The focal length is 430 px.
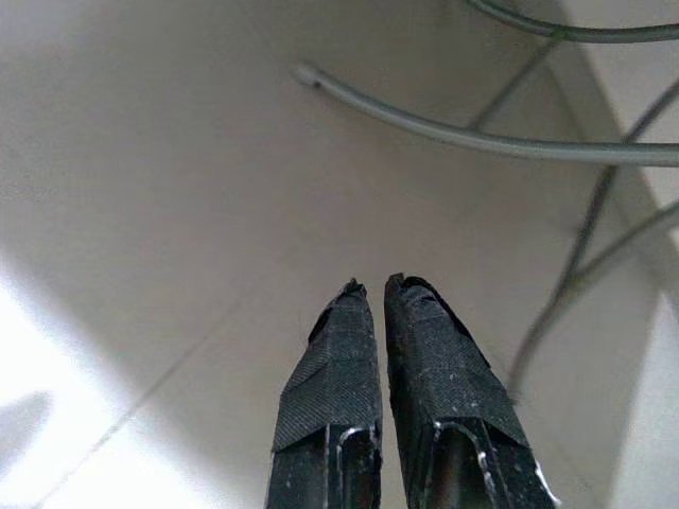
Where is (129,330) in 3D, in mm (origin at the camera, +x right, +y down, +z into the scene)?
(-182, 66, 374)

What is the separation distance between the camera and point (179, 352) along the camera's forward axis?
39.3 cm

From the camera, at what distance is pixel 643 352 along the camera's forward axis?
0.988m

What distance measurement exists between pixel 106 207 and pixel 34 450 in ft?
0.635

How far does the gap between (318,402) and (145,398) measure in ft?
1.181

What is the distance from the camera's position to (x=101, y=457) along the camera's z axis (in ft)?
1.116

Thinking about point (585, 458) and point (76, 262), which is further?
point (585, 458)

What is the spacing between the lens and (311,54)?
553 mm

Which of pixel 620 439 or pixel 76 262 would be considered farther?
pixel 620 439

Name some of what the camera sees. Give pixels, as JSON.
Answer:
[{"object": "thin grey tube", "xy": [476, 137]}]

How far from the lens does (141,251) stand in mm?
393

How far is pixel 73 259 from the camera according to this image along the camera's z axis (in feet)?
1.180

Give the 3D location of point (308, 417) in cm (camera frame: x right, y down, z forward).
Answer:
(-0.5, 2.4, 6.4)

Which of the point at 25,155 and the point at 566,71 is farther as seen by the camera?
the point at 566,71

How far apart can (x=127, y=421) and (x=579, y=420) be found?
73.5 cm

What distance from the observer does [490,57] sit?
82.2 centimetres

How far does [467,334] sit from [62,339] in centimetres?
36.2

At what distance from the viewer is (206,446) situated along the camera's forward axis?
15.23 inches
